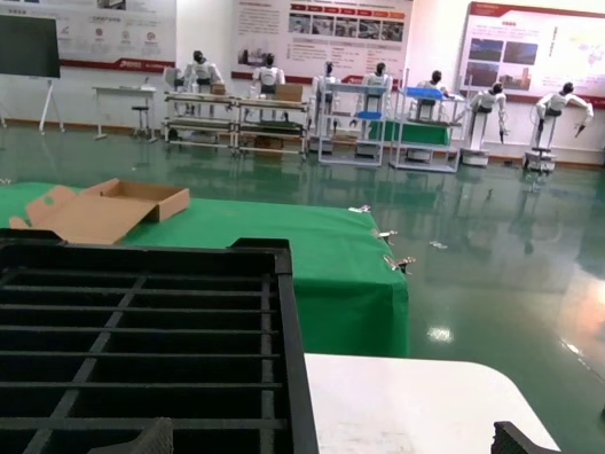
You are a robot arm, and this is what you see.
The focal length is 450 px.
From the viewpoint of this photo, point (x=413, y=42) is 6.451 meters away.
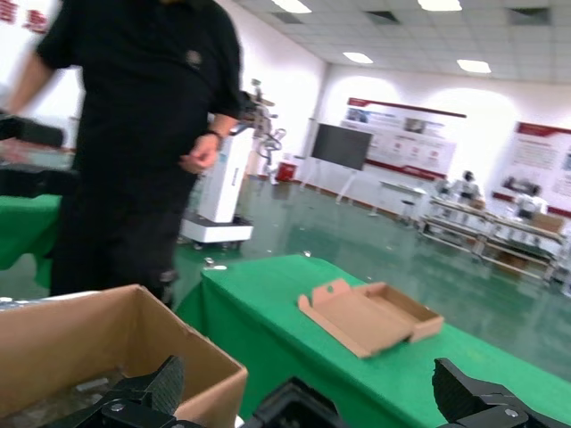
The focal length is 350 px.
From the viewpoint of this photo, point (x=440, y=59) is 6.626 meters away.
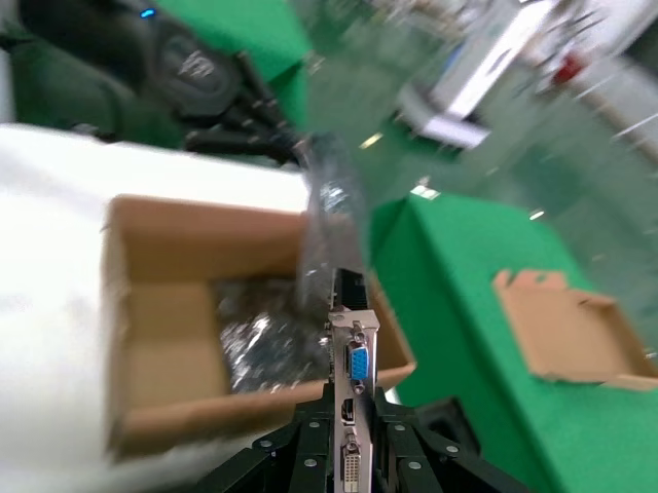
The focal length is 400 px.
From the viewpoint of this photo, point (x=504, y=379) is 0.809 meters away.
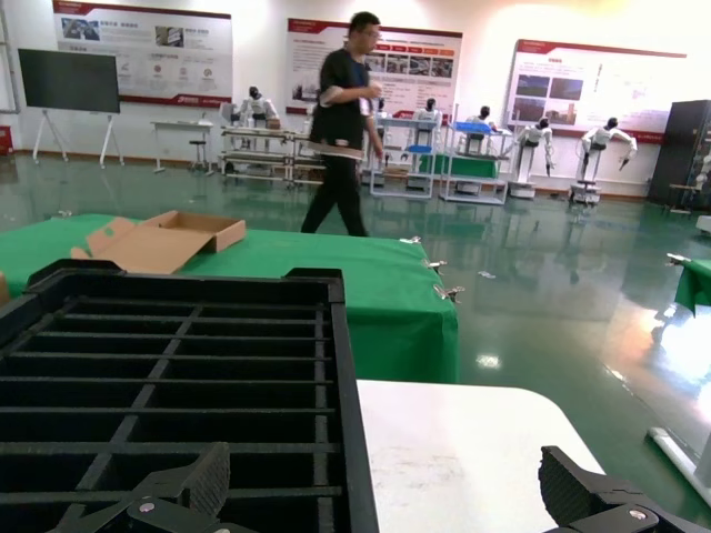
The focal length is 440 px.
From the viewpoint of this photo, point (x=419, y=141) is 6.181 meters away.
